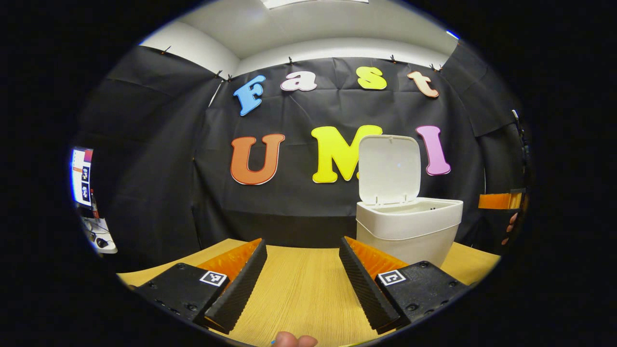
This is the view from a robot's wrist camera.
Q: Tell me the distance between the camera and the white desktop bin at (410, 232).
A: About 165 mm from the camera.
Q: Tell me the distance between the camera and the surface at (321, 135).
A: About 672 mm from the camera.
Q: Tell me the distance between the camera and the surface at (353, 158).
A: About 634 mm from the camera.
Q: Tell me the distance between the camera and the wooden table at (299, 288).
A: About 297 mm from the camera.
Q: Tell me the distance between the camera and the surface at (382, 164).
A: About 343 mm from the camera.
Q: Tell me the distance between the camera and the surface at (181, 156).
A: About 607 mm from the camera.
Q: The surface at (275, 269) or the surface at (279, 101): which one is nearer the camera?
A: I'd say the surface at (275, 269).
